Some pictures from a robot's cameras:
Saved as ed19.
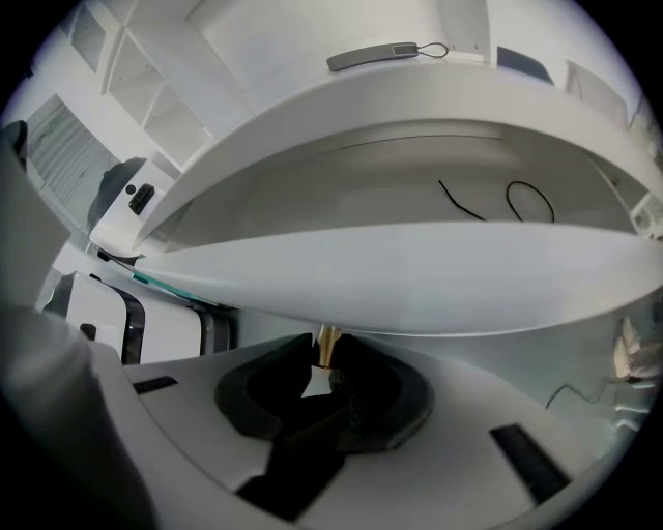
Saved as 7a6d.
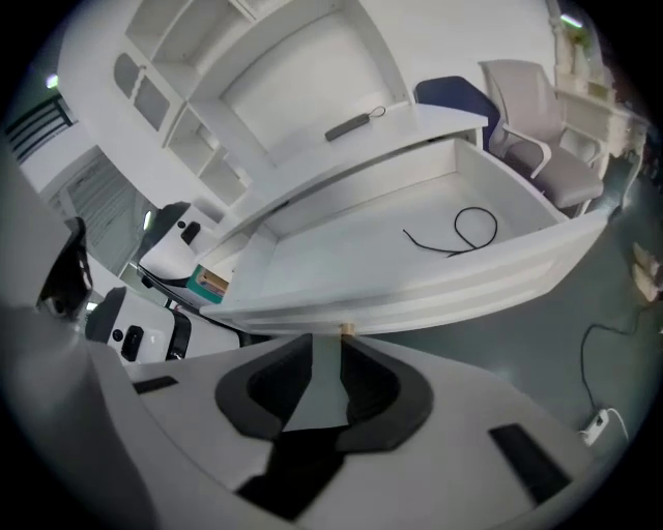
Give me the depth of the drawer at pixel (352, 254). About 290 mm.
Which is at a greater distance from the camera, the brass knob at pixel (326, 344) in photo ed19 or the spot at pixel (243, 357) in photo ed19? The brass knob at pixel (326, 344) in photo ed19.
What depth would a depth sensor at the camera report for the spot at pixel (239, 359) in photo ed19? About 62 mm.
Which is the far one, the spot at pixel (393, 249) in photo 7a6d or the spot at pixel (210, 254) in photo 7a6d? The spot at pixel (210, 254) in photo 7a6d.
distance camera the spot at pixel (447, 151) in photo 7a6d About 242 mm.
